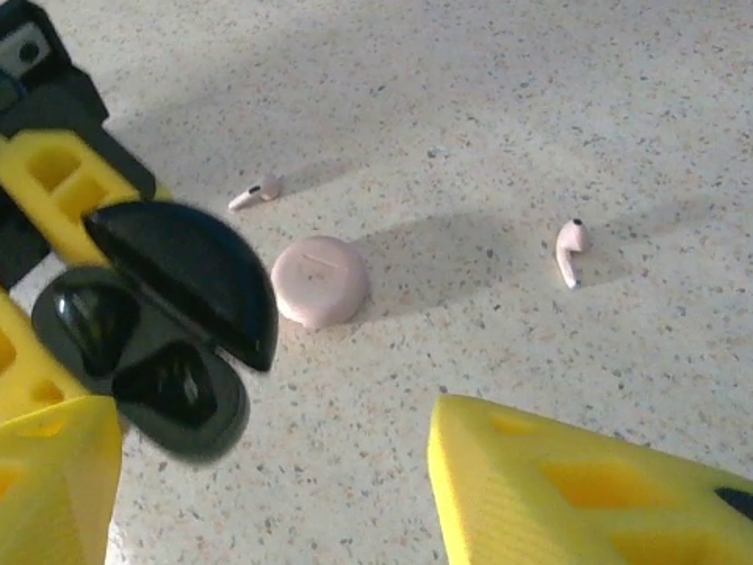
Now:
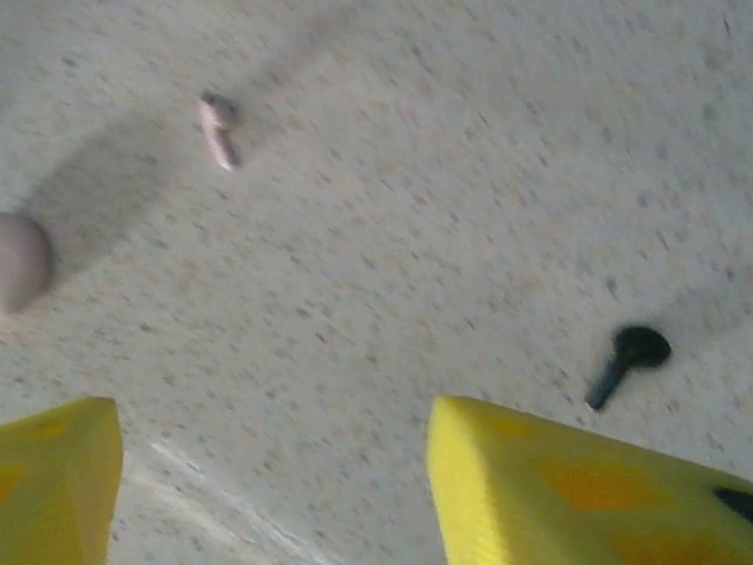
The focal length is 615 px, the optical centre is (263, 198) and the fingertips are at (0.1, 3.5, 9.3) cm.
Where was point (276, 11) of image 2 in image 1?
[645, 184]
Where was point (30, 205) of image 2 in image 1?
[356, 248]
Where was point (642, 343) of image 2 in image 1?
out of view
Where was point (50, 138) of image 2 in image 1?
[393, 203]
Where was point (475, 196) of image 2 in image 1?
out of view
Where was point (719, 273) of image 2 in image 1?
out of view
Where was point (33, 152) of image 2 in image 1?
[373, 208]
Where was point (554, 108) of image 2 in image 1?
out of view
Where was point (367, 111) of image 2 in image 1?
[722, 288]
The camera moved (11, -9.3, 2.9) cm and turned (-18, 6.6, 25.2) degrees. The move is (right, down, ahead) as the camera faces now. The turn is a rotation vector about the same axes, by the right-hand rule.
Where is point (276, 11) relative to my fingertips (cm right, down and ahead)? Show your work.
Match in image 1: (645, 184)
Lens distortion: small
Without the rotation = (645, 184) rotated by (18, -6.6, -25.2) degrees = (501, -162)
Parallax in x = 501 - 276 = 225 px
Pixels from centre = 501 - 263 = 238 px
Depth = (focal length · move right - pixels from centre · move ahead) / parallax = (615 · 11 - 238 · 2.9) / 225 = (6765 - 690.2) / 225 = 6074.8 / 225 = 27.0 cm
Right of the camera = (x - centre x) · depth / focal length = (276 - 263) · 27.0 / 615 = 0.6 cm
Down from the camera = (y - centre y) · depth / focal length = (11 - 198) · 27.0 / 615 = -8.2 cm
Offset = (right, down, depth) - fingertips = (0.6, -8.2, 27.0) - (0.1, 3.5, 9.3) = (0.5, -11.7, 17.7) cm
Would closing now pinch that exact spot? no
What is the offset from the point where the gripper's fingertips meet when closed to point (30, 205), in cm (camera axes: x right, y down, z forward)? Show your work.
Match in image 1: (356, 248)
Lens distortion: small
Without the rotation = (356, 248) rotated by (18, -6.6, -25.2) degrees = (258, 28)
Parallax in x = 258 - 30 = 228 px
Pixels from centre = 258 - 263 = -5 px
Depth = (focal length · move right - pixels from centre · move ahead) / parallax = (615 · 11 - (-5) · 2.9) / 228 = (6765 - (-14.5)) / 228 = 6779.5 / 228 = 29.7 cm
Right of the camera = (x - centre x) · depth / focal length = (30 - 263) · 29.7 / 615 = -11.3 cm
Down from the camera = (y - centre y) · depth / focal length = (205 - 198) · 29.7 / 615 = 0.3 cm
Offset = (right, down, depth) - fingertips = (-11.3, 0.3, 29.7) - (0.1, 3.5, 9.3) = (-11.4, -3.2, 20.4) cm
Would closing now pinch that exact spot? no
